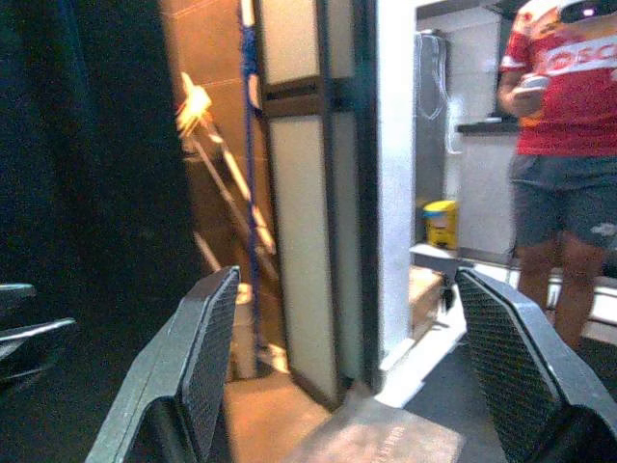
### Estimate the distance that separates the spot at (132, 372) and the spot at (269, 58). In centimetres, please.
112.5 centimeters

### Distance from camera to the spot at (106, 201): does it exceed 80 centimeters?
nope

### is the spot at (381, 326) behind the spot at (132, 372) depth-wise
yep

